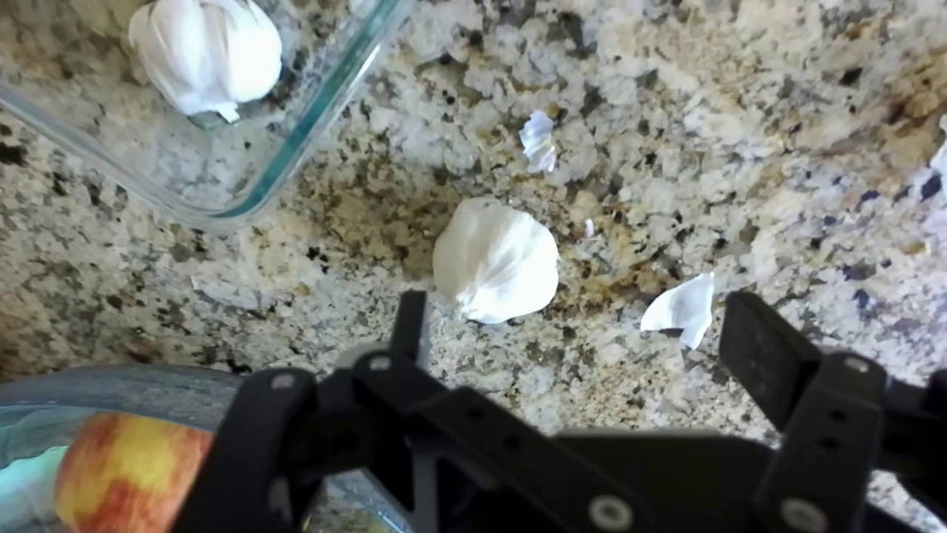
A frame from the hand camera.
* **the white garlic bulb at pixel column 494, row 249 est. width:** 0.060 meters
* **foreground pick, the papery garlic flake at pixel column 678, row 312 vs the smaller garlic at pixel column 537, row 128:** The smaller garlic
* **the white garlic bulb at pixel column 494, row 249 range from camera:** 0.237 meters
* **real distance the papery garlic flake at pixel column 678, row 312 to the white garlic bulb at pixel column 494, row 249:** 0.111 meters
